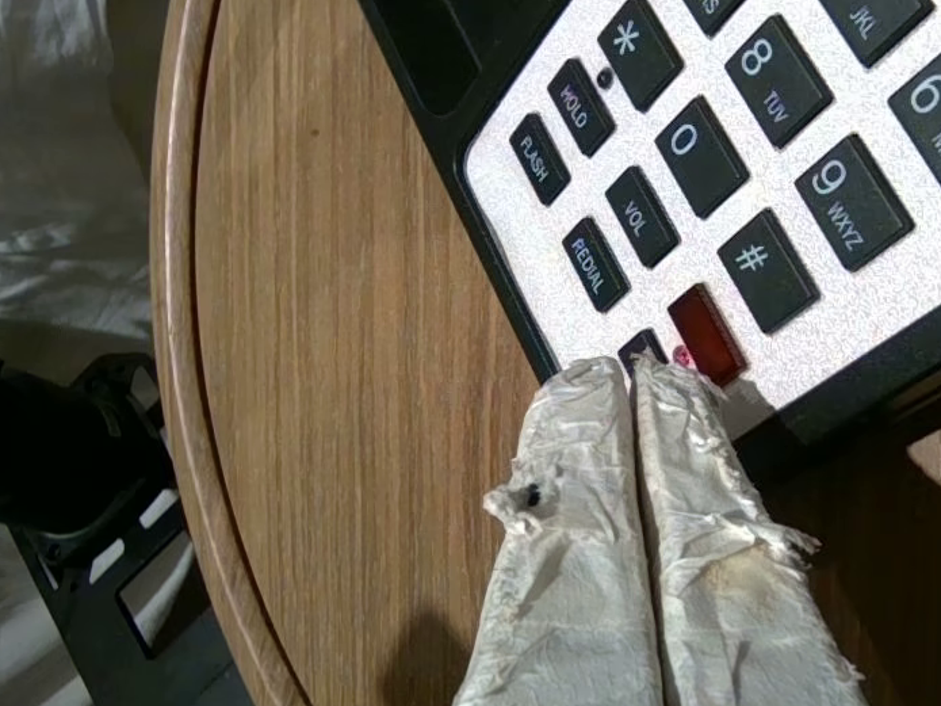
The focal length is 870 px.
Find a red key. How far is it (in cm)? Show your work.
Location: (706, 335)
Edges: (682, 294), (730, 380)
Span in pixels = sqrt((730 - 682)**2 + (380 - 294)**2) = 98 px
Physical span ~ 1.5 cm
Distance = focal length * physical span / span in pixels = 870 * 1.5 / 98 = 13.3 cm
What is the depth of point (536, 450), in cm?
10.1
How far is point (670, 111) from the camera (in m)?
0.131
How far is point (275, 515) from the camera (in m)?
0.272
